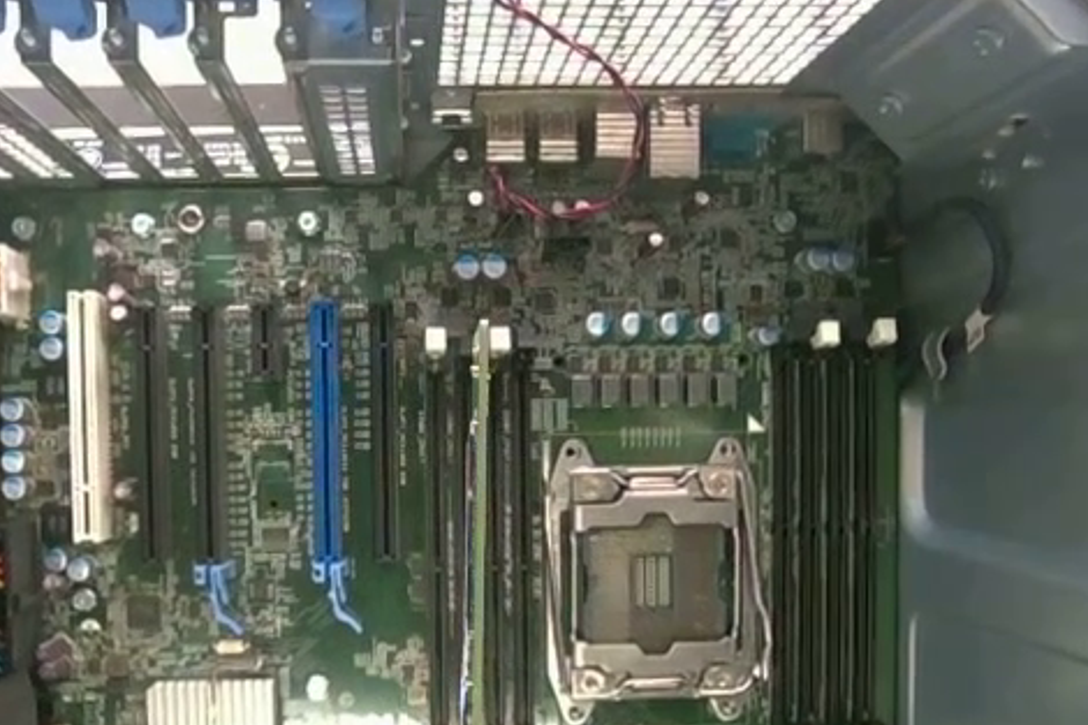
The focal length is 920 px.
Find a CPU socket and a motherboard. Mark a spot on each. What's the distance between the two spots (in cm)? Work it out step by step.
CPU socket: at (653, 603), depth ≈ 32.9 cm
Motherboard: at (413, 482), depth ≈ 32.8 cm
Difference in the image plane ≈ 9.7 cm
Depth difference = 32.9 − 32.8 = 0.1 cm
Straight-line distance = √(difference in the image plane² + depth difference²) = √(9.7² + 0.1²) = 9.7 cm
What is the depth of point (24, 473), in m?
0.32
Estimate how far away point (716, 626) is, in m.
0.33
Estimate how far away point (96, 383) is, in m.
0.31
